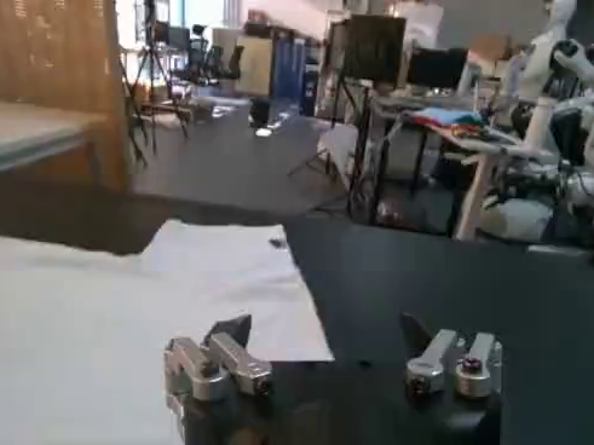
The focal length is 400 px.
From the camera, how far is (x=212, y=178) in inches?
135.43

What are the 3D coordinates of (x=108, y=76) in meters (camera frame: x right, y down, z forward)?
(-0.512, -0.395, 1.107)

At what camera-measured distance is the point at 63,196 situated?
0.68m

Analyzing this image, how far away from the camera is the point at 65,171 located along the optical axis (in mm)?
1273

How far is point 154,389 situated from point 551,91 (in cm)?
298.2

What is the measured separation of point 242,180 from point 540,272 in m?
3.00

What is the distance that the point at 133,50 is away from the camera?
15.889ft

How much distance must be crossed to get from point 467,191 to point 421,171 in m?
1.59

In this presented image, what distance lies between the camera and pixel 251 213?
68.6 cm

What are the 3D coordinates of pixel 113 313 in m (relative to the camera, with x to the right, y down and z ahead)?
(-0.186, 0.093, 0.409)

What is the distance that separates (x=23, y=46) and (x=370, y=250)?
5.019ft

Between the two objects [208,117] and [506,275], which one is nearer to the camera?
[506,275]

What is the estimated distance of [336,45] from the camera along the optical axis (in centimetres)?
305.1

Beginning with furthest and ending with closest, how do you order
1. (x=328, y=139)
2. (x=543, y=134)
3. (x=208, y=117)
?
(x=208, y=117) > (x=328, y=139) > (x=543, y=134)

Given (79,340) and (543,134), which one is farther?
(543,134)

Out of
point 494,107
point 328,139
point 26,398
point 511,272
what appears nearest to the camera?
point 26,398

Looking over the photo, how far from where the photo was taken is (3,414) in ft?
0.94

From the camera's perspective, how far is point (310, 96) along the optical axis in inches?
274.73

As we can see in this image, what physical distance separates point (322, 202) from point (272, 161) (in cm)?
118.6

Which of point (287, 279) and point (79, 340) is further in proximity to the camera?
point (287, 279)

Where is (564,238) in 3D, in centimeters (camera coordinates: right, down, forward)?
(194.4, 11.9, 282.0)

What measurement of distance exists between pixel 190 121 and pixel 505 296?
5439mm

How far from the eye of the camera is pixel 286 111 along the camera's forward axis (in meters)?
6.98
